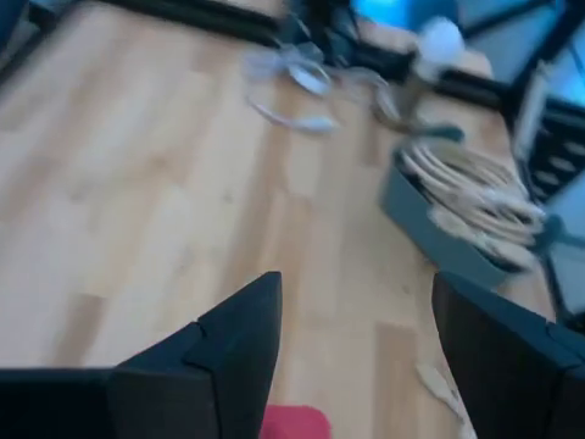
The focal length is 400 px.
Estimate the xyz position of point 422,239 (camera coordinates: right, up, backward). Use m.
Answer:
(0.157, -0.024, -0.464)

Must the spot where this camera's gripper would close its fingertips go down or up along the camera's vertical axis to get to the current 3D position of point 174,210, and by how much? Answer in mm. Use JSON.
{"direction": "up", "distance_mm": 30}

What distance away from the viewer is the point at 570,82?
2.54 meters

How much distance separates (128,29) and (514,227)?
0.62 m

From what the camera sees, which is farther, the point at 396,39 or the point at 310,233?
the point at 396,39

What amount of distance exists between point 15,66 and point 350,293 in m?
0.51

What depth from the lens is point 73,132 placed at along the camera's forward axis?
0.50 meters

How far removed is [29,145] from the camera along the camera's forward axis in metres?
0.47

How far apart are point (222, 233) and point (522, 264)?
32.3 cm

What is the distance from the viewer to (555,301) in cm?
46.9

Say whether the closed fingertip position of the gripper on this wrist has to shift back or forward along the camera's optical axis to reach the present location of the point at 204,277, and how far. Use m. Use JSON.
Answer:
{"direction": "forward", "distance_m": 0.308}

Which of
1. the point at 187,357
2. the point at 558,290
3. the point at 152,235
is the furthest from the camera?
the point at 558,290

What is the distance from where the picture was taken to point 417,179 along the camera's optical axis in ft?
1.45

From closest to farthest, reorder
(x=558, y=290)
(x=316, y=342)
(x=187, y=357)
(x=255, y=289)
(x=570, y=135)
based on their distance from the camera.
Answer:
(x=187, y=357) → (x=255, y=289) → (x=316, y=342) → (x=558, y=290) → (x=570, y=135)

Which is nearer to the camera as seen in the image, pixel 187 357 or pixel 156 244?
pixel 187 357

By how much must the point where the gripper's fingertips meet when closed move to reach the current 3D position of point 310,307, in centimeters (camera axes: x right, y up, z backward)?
(0.0, -7.3, -30.8)

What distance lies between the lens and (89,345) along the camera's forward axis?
1.188 ft

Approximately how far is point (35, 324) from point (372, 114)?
19.98 inches

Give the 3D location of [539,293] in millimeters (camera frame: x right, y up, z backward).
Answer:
(313, -94, -474)

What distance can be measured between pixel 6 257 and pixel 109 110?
22.3 centimetres

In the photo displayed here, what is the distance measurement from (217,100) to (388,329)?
0.39 metres

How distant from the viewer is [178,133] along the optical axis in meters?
0.52

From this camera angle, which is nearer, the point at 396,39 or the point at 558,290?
the point at 558,290

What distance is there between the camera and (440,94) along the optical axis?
68.3 cm

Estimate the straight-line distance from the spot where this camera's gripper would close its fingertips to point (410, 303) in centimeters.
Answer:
35.7

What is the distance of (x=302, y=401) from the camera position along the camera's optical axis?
36.2 centimetres

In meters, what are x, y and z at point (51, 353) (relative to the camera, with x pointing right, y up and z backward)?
(-0.207, -0.115, -0.354)
